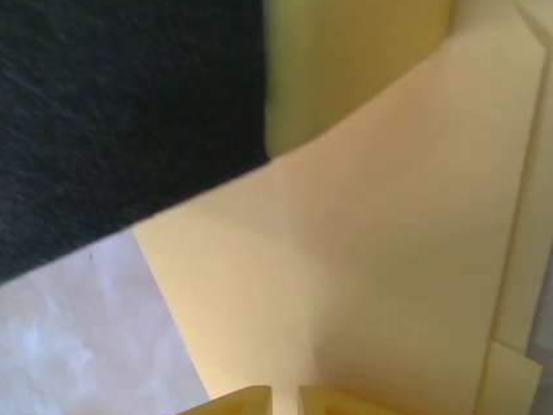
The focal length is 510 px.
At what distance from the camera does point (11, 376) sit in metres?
0.18

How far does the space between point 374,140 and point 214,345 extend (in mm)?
60

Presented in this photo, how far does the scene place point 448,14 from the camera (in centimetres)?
7.3

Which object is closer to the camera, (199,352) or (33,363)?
(199,352)

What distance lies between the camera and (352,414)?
0.08m

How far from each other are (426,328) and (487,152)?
30 mm

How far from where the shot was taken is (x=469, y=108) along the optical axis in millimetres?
73

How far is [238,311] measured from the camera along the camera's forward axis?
108mm

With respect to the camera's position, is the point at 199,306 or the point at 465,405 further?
the point at 199,306

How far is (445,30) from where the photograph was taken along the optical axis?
0.07 meters

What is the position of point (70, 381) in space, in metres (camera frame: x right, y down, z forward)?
(-0.064, 0.054, 0.158)

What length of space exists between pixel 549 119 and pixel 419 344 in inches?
1.57

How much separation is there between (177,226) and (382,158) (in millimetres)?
53

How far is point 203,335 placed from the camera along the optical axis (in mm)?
116

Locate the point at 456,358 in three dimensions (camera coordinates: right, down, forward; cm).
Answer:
(2.9, 2.4, 8.0)

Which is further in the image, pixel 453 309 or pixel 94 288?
pixel 94 288

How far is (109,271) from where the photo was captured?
0.14 meters
